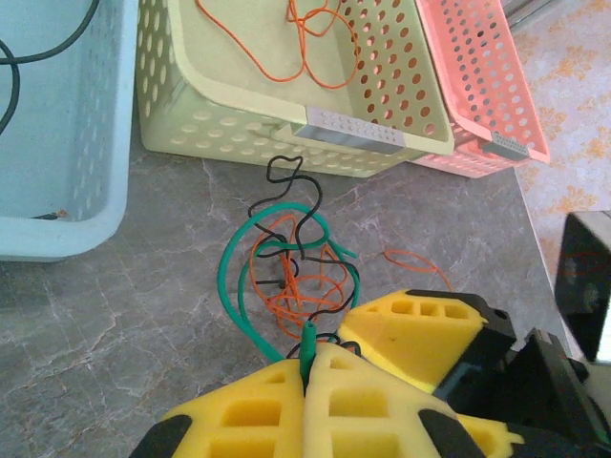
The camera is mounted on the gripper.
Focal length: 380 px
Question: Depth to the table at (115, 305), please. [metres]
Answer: That's 0.188 m.

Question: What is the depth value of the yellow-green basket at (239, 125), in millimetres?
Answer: That's 195 mm.

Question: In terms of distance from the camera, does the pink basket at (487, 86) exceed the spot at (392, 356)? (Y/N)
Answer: Y

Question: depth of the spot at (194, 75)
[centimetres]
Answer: Close to 14.9 cm.

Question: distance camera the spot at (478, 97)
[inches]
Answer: Depth: 18.3 in.

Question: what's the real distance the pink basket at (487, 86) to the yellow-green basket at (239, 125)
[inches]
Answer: The distance is about 15.3 in.

